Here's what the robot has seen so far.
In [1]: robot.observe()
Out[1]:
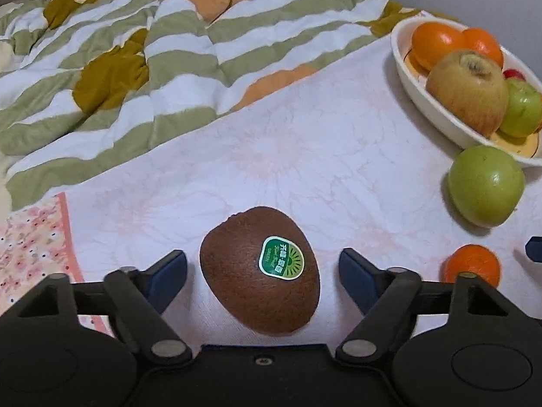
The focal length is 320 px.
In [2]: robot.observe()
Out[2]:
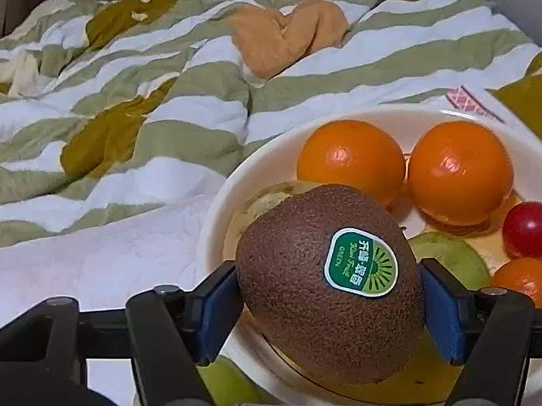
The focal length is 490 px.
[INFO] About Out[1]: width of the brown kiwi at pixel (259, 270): 0.049 m
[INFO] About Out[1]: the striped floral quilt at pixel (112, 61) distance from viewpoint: 0.515 m
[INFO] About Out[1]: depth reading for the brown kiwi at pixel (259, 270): 0.134 m
